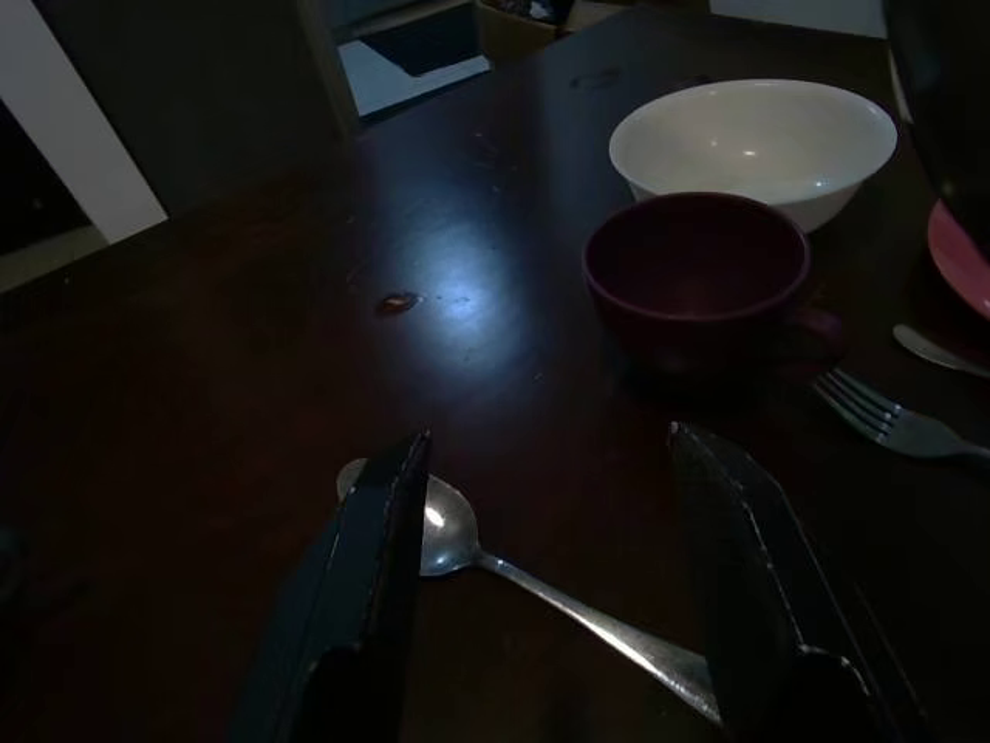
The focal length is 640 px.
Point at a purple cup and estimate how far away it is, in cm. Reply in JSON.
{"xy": [696, 277], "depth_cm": 32.3}
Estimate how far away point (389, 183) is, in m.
0.509
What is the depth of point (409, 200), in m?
0.486
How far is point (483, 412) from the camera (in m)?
0.318
